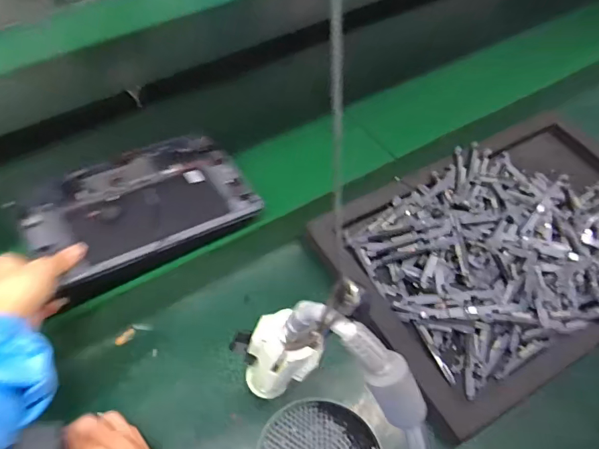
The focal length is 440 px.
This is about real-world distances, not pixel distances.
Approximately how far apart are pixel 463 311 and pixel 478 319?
15 mm

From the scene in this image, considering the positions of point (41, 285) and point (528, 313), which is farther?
point (528, 313)

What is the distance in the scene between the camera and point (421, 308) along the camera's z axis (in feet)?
1.520

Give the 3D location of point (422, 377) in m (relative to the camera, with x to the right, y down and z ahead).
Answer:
(0.120, 0.151, 0.425)

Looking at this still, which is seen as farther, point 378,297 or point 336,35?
point 336,35

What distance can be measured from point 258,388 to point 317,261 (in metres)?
0.200

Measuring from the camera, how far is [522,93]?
0.692m

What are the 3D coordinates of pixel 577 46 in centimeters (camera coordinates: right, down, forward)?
(44.3, -27.8, 77.3)

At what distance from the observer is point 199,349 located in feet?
1.480

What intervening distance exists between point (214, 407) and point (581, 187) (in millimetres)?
500

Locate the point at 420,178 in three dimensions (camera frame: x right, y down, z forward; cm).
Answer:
(14.8, -5.3, 56.4)

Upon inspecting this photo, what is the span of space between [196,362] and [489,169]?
434mm

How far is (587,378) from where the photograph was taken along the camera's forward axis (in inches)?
16.57

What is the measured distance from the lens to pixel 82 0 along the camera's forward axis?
915 millimetres

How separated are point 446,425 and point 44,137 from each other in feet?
2.127

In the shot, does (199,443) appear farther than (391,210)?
No

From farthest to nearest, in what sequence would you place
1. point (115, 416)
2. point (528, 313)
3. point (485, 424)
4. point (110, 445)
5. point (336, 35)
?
point (336, 35)
point (528, 313)
point (485, 424)
point (115, 416)
point (110, 445)

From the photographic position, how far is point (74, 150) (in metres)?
0.664

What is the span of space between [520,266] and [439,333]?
0.107 meters

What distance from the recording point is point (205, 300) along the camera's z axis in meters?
0.490

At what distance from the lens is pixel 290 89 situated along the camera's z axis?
2.914ft

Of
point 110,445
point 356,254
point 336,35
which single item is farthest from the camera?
point 336,35

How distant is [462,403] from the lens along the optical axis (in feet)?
1.371
